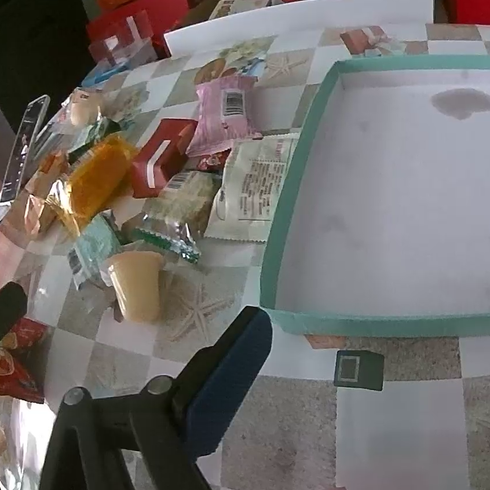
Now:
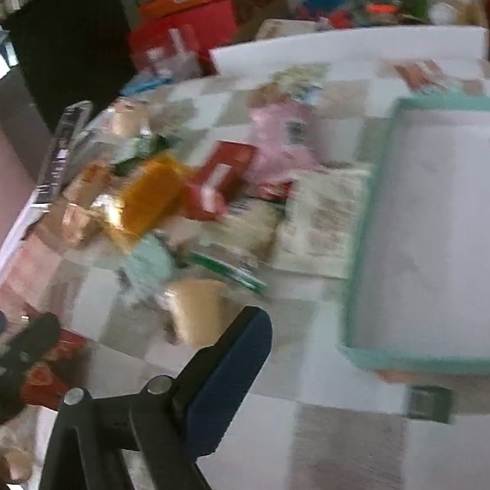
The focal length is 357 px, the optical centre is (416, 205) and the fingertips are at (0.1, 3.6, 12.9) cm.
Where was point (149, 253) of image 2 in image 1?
[96, 233]
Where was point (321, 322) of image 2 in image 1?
[250, 287]
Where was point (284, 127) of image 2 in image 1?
[223, 99]
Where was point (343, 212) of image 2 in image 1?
[273, 175]
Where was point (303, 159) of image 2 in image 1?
[241, 128]
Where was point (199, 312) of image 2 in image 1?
[136, 284]
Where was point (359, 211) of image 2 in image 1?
[286, 172]
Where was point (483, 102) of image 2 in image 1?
[423, 60]
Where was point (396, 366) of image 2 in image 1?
[324, 330]
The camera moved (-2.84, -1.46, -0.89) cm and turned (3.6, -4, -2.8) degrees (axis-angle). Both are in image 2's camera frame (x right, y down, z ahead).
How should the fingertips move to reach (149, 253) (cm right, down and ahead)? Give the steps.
In image 1: (96, 233)
Lens distortion: too large to triangulate
Estimated depth ≈ 20.8 cm
Right of the camera ≈ -19.7 cm
Down from the camera ≈ 3.6 cm
From the fingertips = (right, down, depth) - fingertips = (-19.7, 3.6, 20.8) - (0.1, 3.6, 12.9) = (-19.8, 0.0, 7.9) cm
Between the fingers? no
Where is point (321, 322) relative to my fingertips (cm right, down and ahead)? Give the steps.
In image 1: (250, 287)
Lens distortion: too large to triangulate
Estimated depth ≈ 20.4 cm
Right of the camera ≈ -5.8 cm
Down from the camera ≈ 7.2 cm
From the fingertips = (right, down, depth) - fingertips = (-5.8, 7.2, 20.4) - (0.1, 3.6, 12.9) = (-5.9, 3.6, 7.5) cm
Between the fingers? no
